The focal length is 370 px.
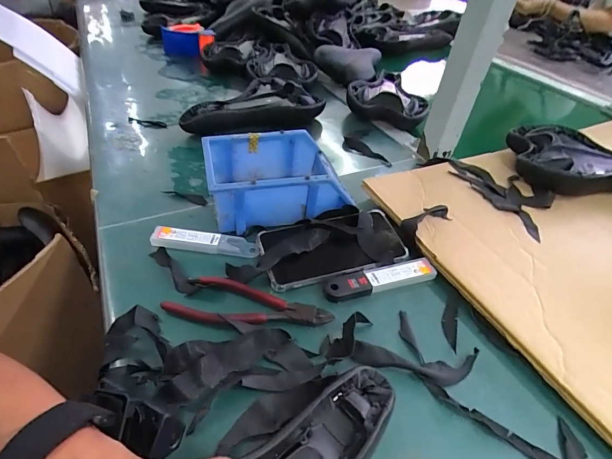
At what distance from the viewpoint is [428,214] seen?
18.77 inches

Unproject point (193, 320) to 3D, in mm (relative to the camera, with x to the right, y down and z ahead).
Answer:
(-113, 91, 357)

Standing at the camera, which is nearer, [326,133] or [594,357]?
[594,357]

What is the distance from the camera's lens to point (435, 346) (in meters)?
0.363

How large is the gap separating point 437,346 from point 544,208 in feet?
0.954

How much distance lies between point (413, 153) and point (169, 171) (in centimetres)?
41.2

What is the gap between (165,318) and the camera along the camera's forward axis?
35.5cm

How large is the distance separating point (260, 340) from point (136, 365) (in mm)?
111

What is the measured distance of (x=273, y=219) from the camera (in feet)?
1.514

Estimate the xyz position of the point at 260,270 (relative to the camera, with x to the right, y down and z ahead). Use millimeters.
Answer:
(-50, 45, 395)

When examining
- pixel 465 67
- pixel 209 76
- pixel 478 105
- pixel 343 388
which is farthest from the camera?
pixel 478 105

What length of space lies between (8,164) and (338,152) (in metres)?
0.654

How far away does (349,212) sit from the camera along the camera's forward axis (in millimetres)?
463

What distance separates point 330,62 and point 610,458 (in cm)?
82.0

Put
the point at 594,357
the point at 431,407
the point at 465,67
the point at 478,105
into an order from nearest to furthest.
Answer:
the point at 431,407
the point at 594,357
the point at 465,67
the point at 478,105

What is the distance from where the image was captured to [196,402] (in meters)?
0.296

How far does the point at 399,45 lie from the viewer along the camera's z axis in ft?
3.517

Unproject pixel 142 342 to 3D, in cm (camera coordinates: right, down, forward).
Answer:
(-15.1, 10.5, 32.7)

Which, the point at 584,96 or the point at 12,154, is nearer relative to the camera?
the point at 12,154

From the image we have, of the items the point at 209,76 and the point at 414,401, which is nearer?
the point at 414,401

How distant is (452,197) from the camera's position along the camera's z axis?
0.529m

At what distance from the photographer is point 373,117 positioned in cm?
72.2

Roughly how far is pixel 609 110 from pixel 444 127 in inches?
22.13
